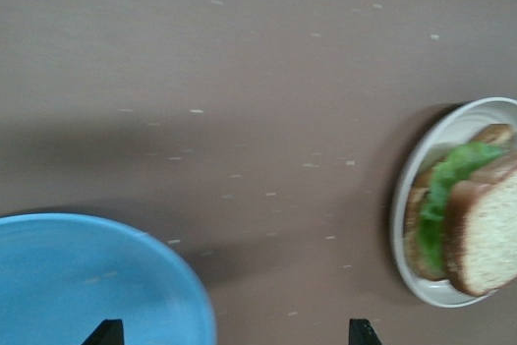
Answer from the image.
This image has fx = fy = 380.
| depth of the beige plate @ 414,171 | 31.3 centimetres |
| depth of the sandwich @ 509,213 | 28.5 centimetres |
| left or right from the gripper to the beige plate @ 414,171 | right |
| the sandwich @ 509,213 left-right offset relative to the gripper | 19.7 centimetres to the right |
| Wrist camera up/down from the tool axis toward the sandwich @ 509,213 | up |
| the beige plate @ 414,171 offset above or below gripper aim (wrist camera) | 5.9 centimetres up |
